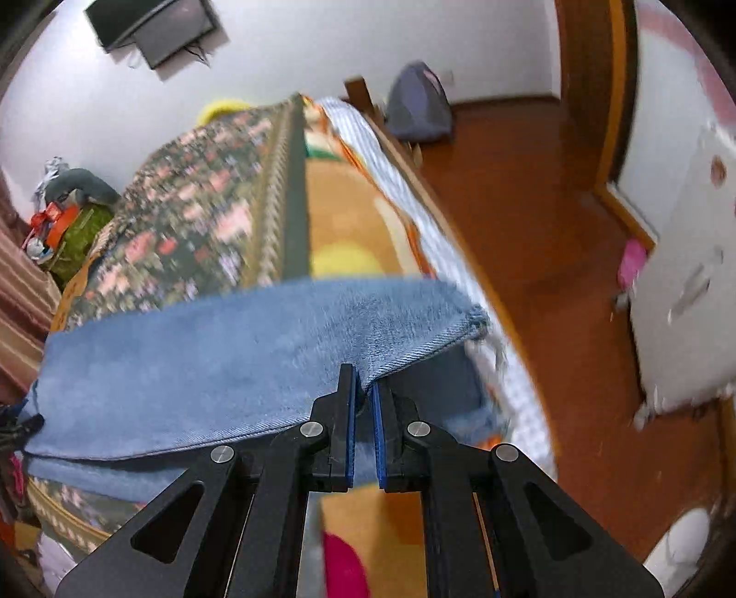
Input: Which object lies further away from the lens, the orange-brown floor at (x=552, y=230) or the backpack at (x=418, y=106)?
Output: the backpack
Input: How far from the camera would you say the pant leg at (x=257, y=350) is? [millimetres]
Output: 158mm
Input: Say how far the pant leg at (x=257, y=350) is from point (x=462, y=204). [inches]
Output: 41.8in
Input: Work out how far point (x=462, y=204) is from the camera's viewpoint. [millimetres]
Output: 1014mm
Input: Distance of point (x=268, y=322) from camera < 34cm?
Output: yes
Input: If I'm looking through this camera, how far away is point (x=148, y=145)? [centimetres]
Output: 110.5cm
